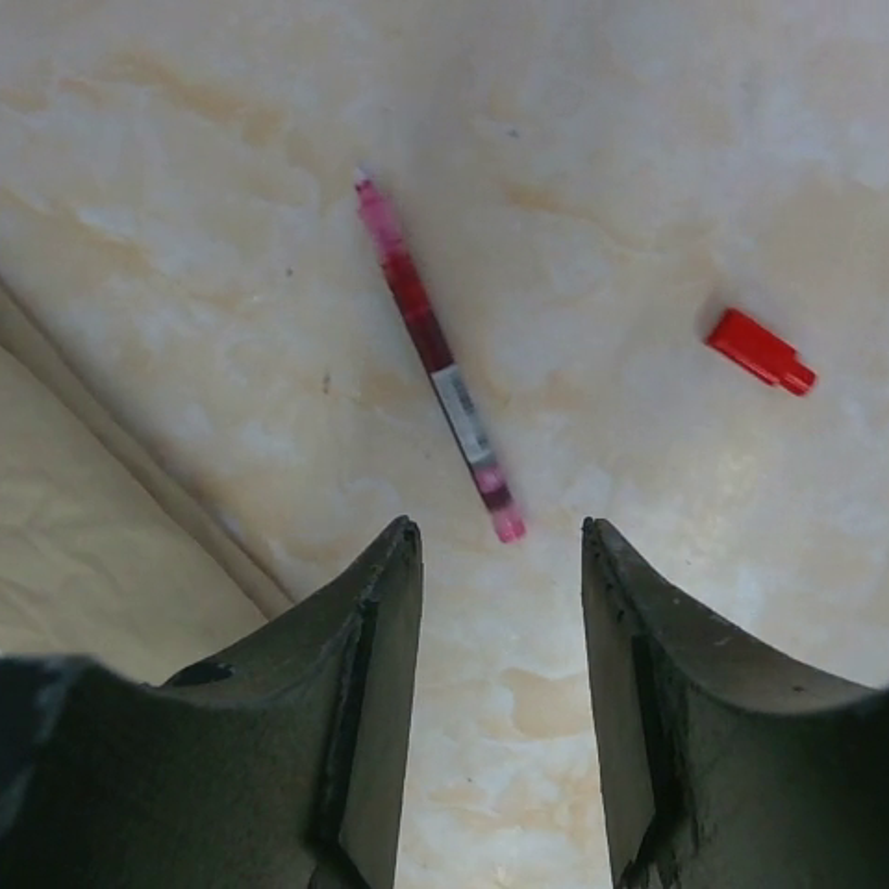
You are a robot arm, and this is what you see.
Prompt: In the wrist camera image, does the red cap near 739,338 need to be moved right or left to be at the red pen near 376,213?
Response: Left.

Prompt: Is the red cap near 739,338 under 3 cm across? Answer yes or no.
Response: Yes.

